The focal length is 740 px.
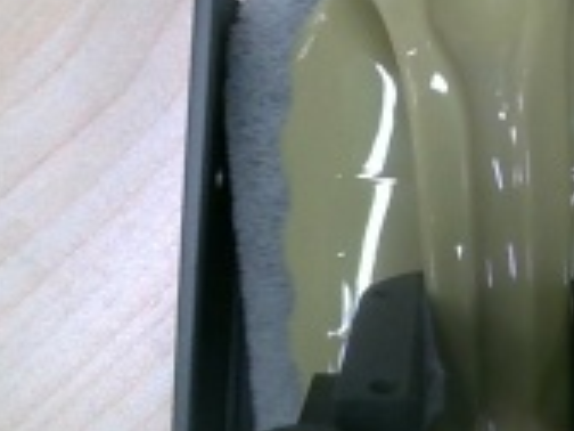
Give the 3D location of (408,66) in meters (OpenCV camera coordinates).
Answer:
(0.016, -0.019, 0.098)

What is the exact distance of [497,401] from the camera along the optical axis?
9.6cm

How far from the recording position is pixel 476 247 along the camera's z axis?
0.10 m

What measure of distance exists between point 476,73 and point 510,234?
0.85 inches

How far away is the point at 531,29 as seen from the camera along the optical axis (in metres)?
0.10

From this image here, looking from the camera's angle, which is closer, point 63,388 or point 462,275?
point 462,275

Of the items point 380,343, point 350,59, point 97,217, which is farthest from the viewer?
point 97,217

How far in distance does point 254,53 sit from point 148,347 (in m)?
0.08

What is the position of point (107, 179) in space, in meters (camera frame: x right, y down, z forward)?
(-0.036, -0.007, 0.167)

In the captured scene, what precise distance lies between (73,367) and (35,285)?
0.02 metres

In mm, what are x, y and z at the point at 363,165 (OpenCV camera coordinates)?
(11, -7, 105)

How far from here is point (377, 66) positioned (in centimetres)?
10.3

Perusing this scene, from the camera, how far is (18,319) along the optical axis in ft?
0.57

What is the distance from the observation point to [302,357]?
0.11 m

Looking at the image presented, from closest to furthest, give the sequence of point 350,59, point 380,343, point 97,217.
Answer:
point 380,343
point 350,59
point 97,217

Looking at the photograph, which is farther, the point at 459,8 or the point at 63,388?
the point at 63,388

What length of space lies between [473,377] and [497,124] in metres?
0.03

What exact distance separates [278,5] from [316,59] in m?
0.02

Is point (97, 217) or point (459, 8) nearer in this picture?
point (459, 8)

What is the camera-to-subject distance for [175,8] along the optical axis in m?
0.16

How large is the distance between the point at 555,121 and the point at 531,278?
0.02m

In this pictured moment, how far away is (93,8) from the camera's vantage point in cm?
16.4

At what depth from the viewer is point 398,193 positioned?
103 millimetres
